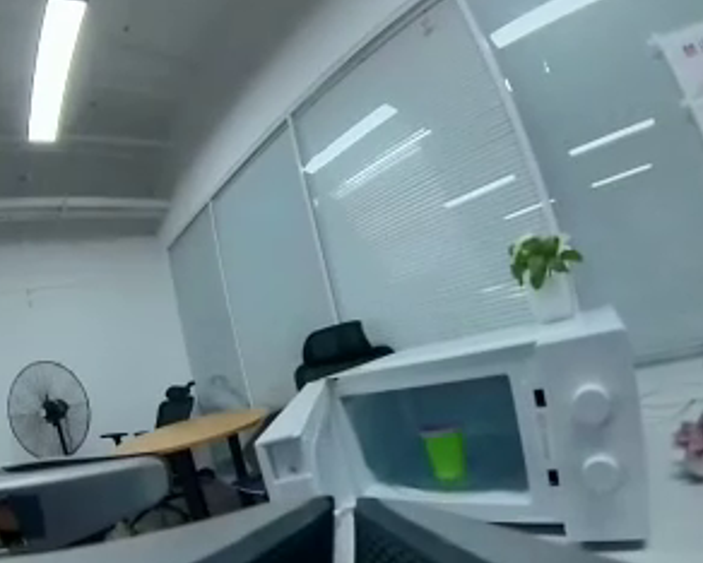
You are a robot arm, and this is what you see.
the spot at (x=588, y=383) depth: 32cm
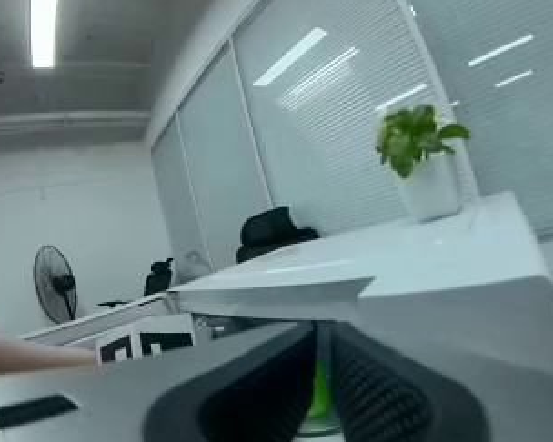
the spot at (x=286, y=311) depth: 24cm
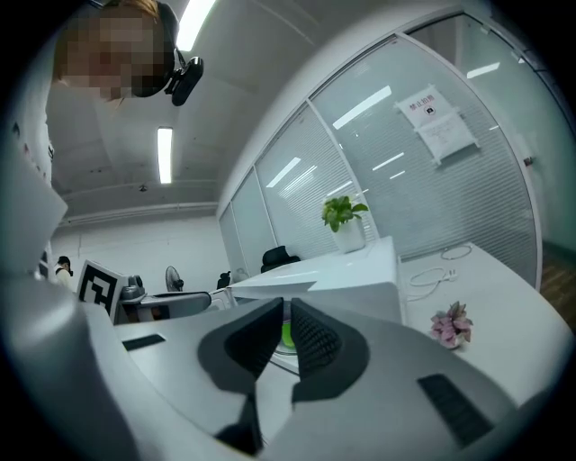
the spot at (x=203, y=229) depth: 313cm
